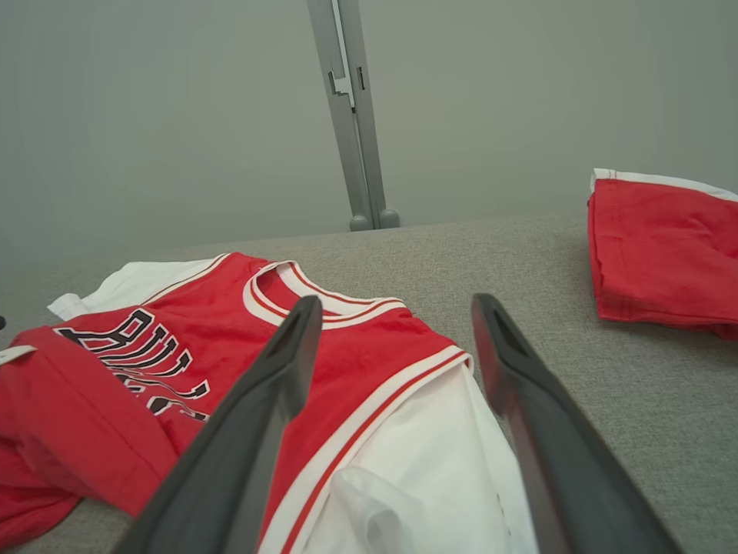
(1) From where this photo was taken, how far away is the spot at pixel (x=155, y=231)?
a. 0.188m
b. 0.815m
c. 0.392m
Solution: b
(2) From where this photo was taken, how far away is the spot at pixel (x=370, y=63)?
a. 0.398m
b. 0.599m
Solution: b
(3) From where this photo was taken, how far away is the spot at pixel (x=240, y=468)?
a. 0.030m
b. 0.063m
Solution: b
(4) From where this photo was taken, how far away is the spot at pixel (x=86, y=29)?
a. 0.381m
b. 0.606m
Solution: b
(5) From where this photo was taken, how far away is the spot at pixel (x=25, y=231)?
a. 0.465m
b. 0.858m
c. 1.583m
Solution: b
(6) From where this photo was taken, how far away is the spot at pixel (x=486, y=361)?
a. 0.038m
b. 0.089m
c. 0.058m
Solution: b
